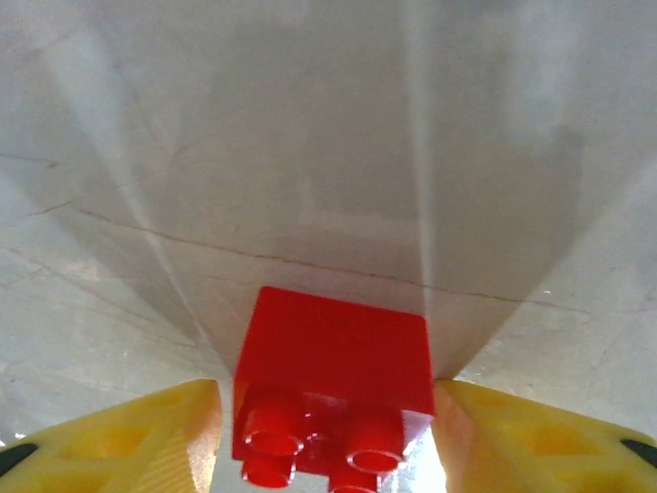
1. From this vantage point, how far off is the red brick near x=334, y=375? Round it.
~6 cm
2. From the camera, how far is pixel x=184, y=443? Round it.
~7 cm
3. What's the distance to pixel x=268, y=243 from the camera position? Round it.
~7 cm
